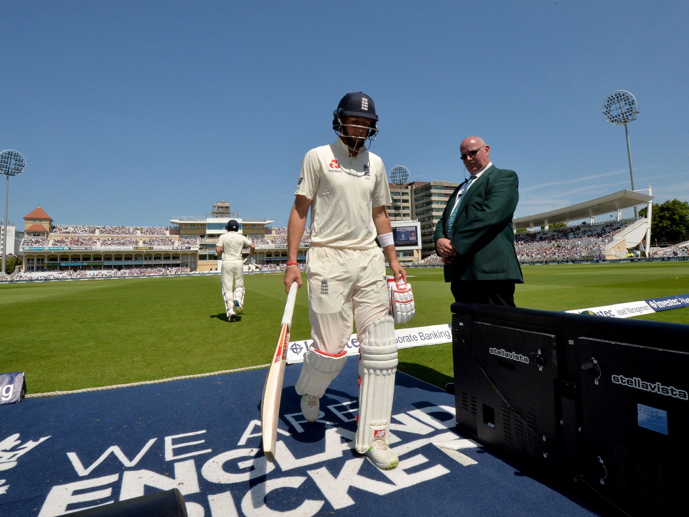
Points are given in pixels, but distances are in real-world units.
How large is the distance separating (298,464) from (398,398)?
54.0 inches

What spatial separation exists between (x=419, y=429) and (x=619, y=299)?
34.0 feet

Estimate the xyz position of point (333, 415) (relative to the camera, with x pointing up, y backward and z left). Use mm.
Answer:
(-1346, -3094, 96)

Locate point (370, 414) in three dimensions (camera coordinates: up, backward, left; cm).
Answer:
(-103, -238, -17)

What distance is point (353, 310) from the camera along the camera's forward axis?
2.69 metres

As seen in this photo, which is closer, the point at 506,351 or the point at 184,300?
the point at 506,351

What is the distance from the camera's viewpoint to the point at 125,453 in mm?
2459

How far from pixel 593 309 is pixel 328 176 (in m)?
6.89

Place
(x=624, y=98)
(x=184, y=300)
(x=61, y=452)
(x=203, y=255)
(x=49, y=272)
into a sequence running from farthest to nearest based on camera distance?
(x=203, y=255)
(x=49, y=272)
(x=624, y=98)
(x=184, y=300)
(x=61, y=452)

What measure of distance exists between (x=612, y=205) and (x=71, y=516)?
2615 inches

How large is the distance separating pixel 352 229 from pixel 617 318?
158 centimetres

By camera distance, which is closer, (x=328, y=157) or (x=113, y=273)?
(x=328, y=157)

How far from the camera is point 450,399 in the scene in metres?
3.40

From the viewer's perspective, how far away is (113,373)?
4465 millimetres

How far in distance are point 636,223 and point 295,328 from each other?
5688cm

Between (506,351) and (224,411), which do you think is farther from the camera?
(224,411)

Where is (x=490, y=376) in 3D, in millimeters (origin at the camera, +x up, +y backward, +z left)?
(-786, -2418, -975)

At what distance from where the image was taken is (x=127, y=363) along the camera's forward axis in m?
4.96

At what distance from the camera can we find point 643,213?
7875 cm

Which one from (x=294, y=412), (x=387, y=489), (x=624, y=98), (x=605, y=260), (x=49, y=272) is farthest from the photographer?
(x=49, y=272)

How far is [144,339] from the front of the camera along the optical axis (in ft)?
21.5

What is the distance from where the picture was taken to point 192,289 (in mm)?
21062

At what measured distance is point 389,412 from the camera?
94.3 inches
